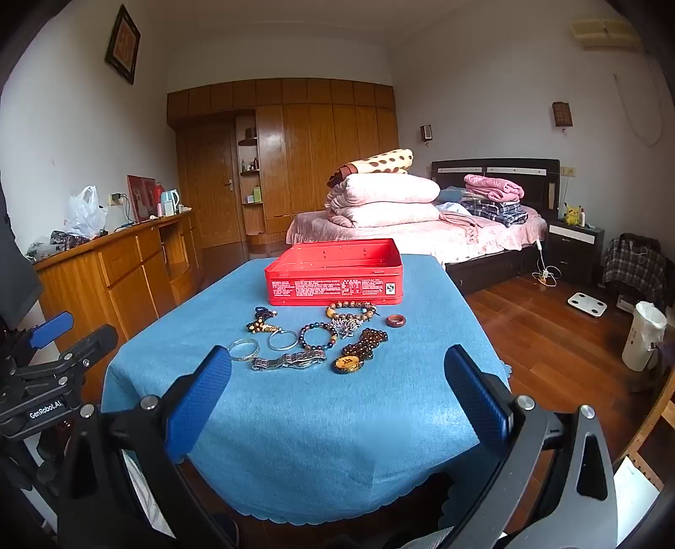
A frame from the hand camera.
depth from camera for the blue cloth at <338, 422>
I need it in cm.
It's about 22.5 centimetres away.

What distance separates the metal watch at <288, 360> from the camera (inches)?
It's roughly 11.9 inches from the lens.

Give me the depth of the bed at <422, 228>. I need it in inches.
56.5 inches, roughly.

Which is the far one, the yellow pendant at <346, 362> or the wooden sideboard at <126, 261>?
I'd go with the wooden sideboard.

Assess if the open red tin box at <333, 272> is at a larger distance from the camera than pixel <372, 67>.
Nope

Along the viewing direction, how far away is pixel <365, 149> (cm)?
Roughly 373.6 centimetres from the viewpoint.

